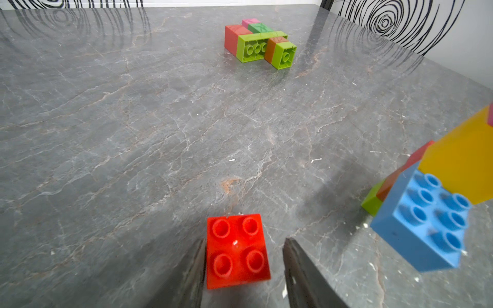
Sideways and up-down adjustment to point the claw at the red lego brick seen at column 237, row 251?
0.4 centimeters left and 0.7 centimeters up
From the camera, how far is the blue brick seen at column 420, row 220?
8.9 centimeters
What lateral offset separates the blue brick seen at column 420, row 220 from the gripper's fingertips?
9.0 centimeters right
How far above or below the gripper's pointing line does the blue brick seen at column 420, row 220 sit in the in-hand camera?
2.0 centimeters up
